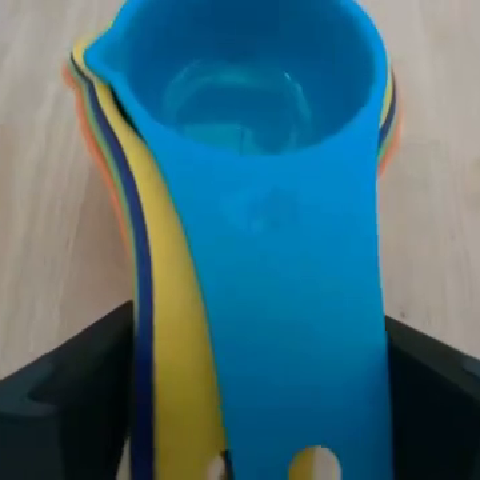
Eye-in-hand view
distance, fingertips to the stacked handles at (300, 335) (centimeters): 3
